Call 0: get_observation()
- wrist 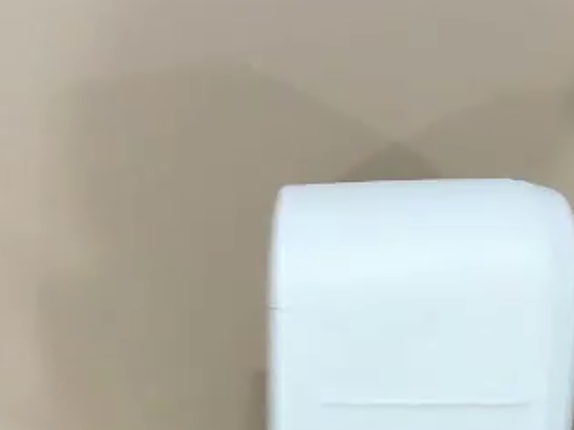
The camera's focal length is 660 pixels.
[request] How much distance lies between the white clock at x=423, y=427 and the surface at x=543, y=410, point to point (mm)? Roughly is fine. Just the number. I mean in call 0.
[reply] 19
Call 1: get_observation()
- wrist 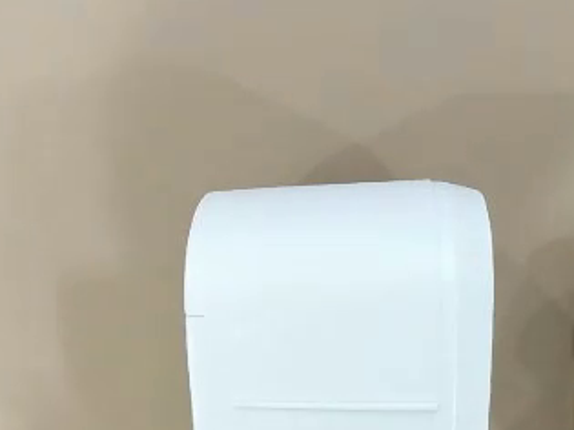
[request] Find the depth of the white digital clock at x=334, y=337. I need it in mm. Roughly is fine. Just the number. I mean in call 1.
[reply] 96
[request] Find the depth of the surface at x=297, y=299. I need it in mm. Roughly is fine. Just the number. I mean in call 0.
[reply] 95
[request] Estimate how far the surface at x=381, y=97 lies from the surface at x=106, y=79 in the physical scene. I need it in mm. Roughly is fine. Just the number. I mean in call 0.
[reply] 72
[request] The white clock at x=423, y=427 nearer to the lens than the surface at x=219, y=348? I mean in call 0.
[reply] yes
